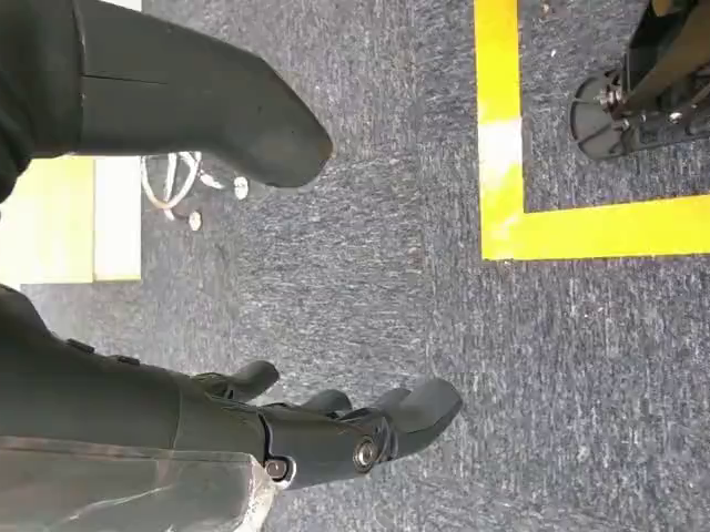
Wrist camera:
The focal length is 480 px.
<question>quick q: the spot at pixel [356, 269] under 70 in from the cam?</question>
<answer>yes</answer>
<question>How far is the spot at pixel [642, 298] from me, looking through this camera (inches)? A rough figure will do.</question>
<answer>22 in</answer>
<question>So how far away from us is the spot at pixel [707, 371] in this picture (inches)? A rough figure will do.</question>
<answer>20 in</answer>
<question>What's the distance from my viewpoint to the spot at pixel [546, 371] (inches)? A rough figure will do.</question>
<answer>24 in</answer>
<question>Camera-to-spot at pixel [110, 194] range (inches)? A rough figure will do.</question>
<answer>49 in</answer>
